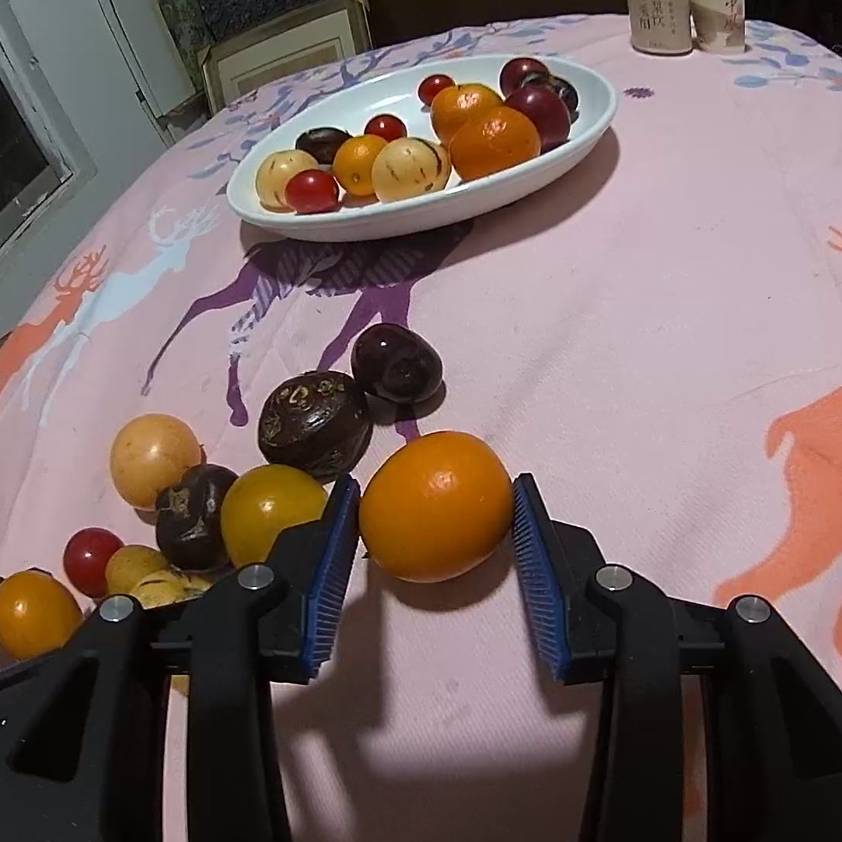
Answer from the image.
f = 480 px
1. how far away is the orange at (435,508) from the camera in this shot
Measure in centimetres. Just the number.
10.6
2. Can the hand, opened 9.8 cm, get around the orange at (435,508)?
Yes
3. In the actual world, the white plate at (388,94) is how far from the orange at (435,508)? Measure in centimetres. Just the number.
36.9
